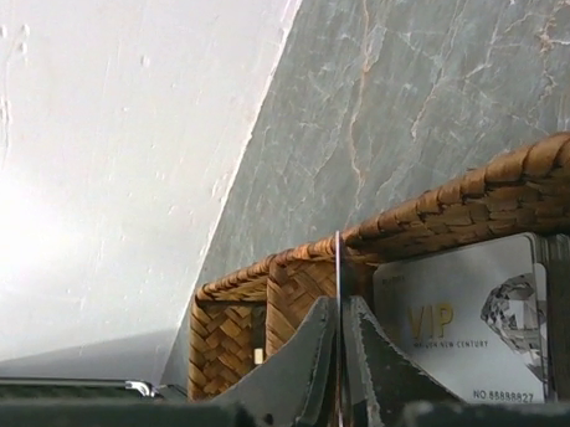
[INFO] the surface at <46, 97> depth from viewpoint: 16.2 in
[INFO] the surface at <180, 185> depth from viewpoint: 19.5 in
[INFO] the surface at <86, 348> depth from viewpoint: 24.5 in
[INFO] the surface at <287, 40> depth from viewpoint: 16.5 in
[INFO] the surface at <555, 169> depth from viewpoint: 3.9 in
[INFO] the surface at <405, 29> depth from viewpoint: 11.1 in
